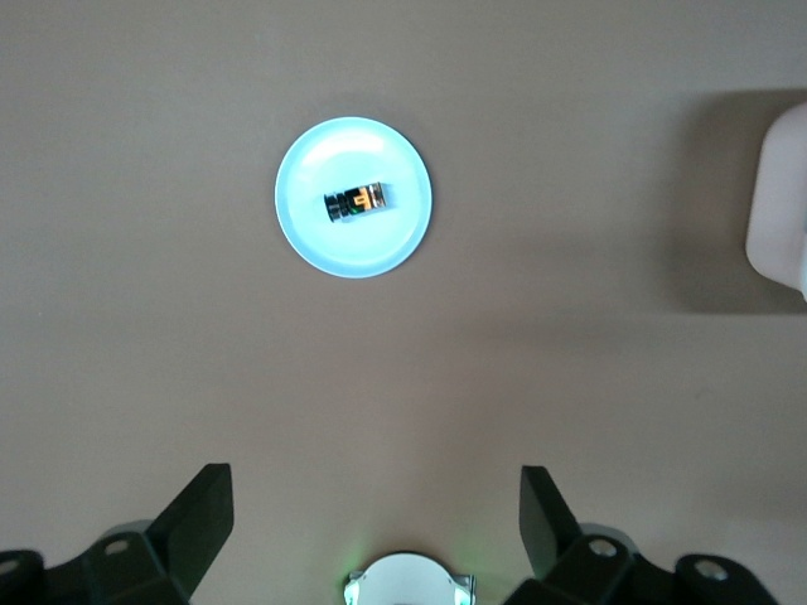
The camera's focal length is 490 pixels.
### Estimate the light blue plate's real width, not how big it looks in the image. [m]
0.184 m

